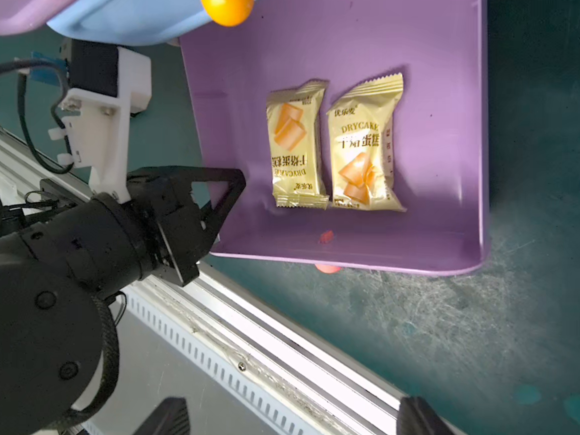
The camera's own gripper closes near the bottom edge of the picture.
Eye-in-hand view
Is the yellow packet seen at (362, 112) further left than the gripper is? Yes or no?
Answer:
no
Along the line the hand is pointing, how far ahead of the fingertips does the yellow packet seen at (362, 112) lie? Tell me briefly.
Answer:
Around 18.0 centimetres forward.
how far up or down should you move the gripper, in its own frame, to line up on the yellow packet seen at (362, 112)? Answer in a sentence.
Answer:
That's 5.4 centimetres up, gripper frame.
